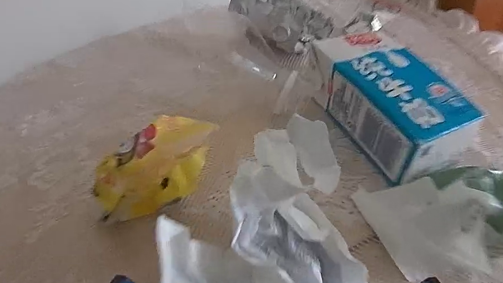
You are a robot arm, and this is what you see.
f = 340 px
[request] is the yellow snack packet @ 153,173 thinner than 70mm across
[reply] Yes.
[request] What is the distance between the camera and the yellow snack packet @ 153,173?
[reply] Approximately 15.4cm.
